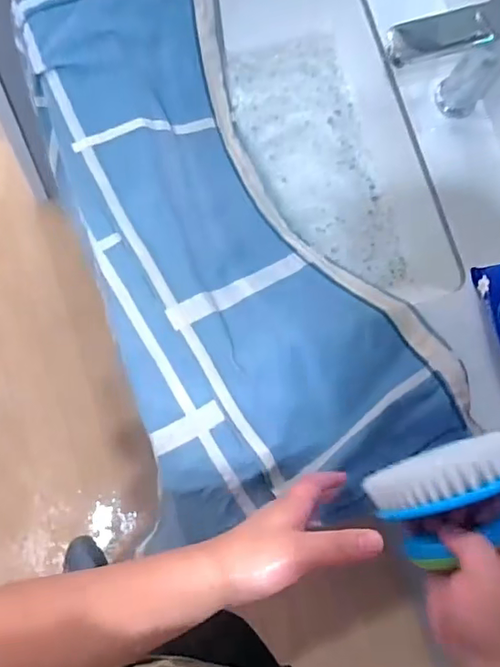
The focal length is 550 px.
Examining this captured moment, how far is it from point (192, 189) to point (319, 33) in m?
0.283

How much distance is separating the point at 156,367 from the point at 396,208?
38.2cm

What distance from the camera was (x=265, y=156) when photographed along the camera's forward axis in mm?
734

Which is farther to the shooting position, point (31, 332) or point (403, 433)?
point (31, 332)

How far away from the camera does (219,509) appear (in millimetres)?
562

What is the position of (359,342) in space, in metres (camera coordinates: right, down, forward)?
(0.120, 0.012, 0.625)

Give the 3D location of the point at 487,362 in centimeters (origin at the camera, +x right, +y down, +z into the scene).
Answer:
(26.6, 3.6, 64.7)

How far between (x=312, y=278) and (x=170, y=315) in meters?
0.190

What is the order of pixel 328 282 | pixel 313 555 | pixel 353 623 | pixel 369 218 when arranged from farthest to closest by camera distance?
pixel 353 623
pixel 369 218
pixel 328 282
pixel 313 555

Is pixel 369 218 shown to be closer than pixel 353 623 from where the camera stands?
Yes

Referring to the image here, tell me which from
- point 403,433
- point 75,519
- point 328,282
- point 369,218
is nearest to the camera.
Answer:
point 403,433

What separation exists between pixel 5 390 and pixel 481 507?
1.208 metres

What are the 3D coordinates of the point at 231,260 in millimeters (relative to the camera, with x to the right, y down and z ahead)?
(-24, -84, 667)

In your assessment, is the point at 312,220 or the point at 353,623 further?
the point at 353,623

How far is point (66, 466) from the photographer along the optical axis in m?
1.330

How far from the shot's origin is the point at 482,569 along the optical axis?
35.7cm

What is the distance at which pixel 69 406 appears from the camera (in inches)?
53.22

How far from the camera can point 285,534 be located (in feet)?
1.216

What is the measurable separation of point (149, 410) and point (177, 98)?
0.392 m

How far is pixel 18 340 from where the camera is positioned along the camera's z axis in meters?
1.332

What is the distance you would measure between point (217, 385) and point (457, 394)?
255 millimetres

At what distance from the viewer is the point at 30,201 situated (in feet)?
4.509

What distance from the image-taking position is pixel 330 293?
66.8cm
